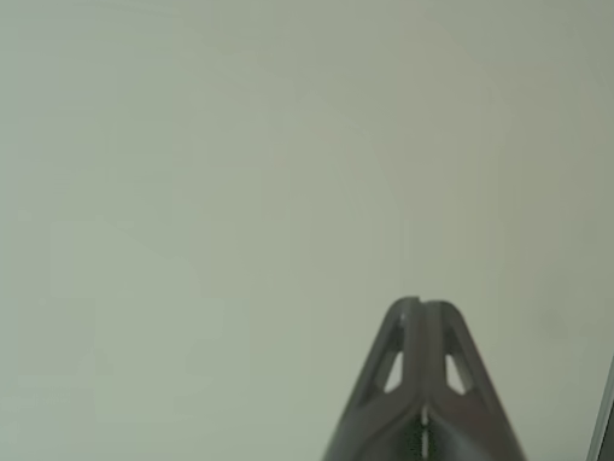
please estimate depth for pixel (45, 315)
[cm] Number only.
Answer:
84.1
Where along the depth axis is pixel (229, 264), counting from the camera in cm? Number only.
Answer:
79.2
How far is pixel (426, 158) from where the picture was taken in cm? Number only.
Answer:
70.9
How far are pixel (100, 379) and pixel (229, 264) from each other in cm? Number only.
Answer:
27.3
